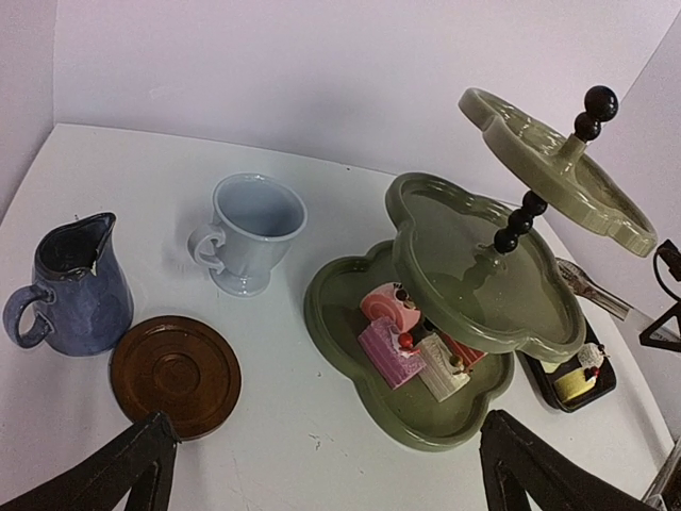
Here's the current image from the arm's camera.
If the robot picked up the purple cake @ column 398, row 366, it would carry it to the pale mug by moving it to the left in the frame.
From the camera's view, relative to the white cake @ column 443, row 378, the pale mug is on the left.
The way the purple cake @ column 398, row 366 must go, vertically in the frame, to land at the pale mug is up.
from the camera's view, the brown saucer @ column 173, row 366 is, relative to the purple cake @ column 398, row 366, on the left.
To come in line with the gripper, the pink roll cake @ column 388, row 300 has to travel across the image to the left.
